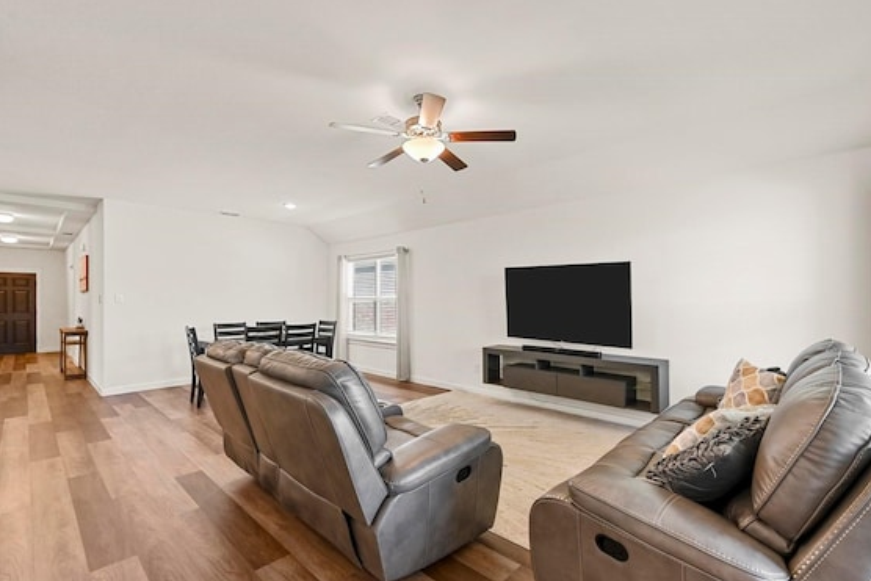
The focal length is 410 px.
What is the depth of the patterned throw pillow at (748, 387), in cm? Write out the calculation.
Endpoints: (719, 408), (784, 372)
Physical size: about 37.7 cm
Size in pixels = sqrt((784 - 719)^2 + (408 - 372)^2) = 74 px
Depth = focal length * physical size / size in pixels = 410 * 37.7 / 74 = 208.9 cm
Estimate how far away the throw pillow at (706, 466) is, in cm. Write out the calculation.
Endpoints: (648, 480), (767, 415)
Physical size: about 43.3 cm
Size in pixels = sqrt((767 - 648)^2 + (480 - 415)^2) = 136 px
Depth = focal length * physical size / size in pixels = 410 * 43.3 / 136 = 130.5 cm
